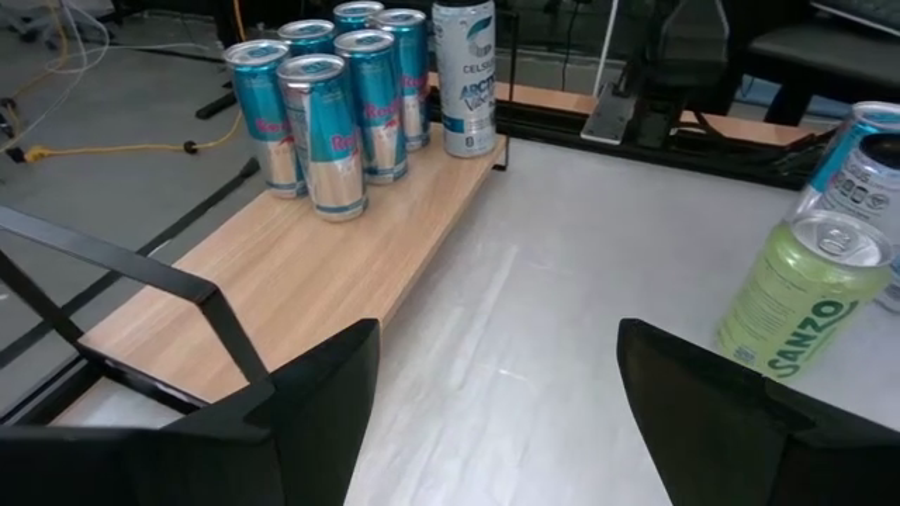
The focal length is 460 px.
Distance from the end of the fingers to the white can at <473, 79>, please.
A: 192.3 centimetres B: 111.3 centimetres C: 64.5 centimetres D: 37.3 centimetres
D
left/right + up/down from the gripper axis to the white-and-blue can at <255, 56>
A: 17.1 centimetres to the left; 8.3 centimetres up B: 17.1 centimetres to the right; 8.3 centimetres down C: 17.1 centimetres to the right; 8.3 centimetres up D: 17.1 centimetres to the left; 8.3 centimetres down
A
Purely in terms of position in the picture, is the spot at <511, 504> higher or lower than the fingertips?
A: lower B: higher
A
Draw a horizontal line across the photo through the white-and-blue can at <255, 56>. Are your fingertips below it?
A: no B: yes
B
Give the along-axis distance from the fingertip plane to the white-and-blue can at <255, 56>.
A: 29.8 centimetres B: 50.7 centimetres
A
